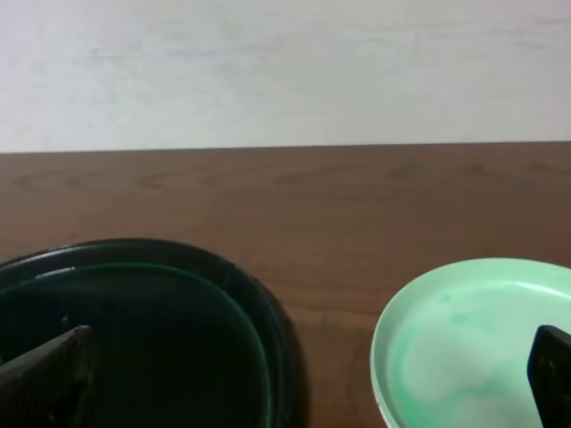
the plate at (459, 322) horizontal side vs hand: Right.
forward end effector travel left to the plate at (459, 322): 0.169 meters.
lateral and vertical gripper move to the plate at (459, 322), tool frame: 0.104 meters to the right, 0.127 meters down.
